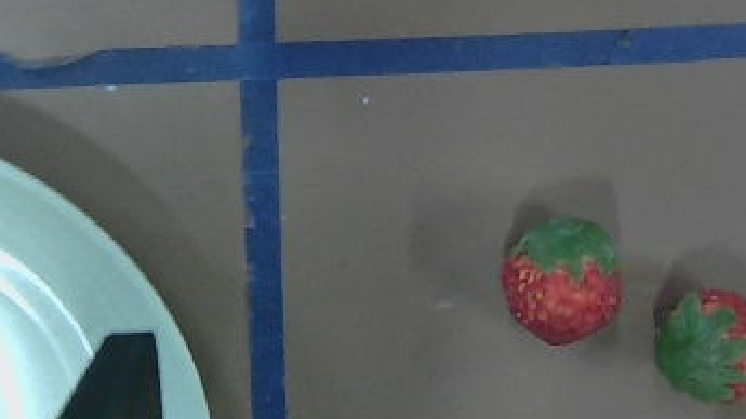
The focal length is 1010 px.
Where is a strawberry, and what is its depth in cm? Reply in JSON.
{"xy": [561, 279], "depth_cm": 26.3}
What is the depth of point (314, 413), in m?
0.293
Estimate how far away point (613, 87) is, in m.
0.281
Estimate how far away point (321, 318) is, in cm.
28.7
